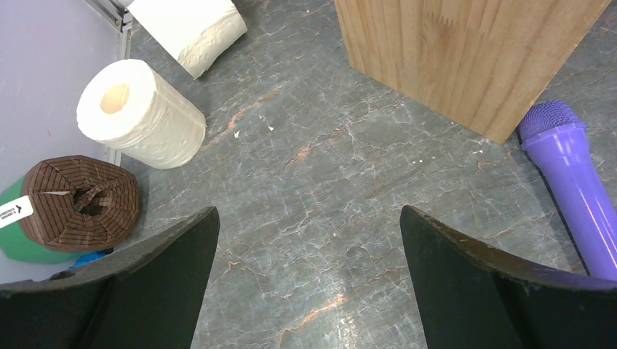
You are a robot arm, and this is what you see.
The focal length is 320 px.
Operator: From the camera's viewpoint, would 'go right of the roll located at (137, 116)' be a good hint for finding the purple cylinder located at (556, 148)?
Robot: Yes.
Operator: Taking min over x of the image's centre point and the roll, which would be picked, the centre or the object?
Robot: The object.
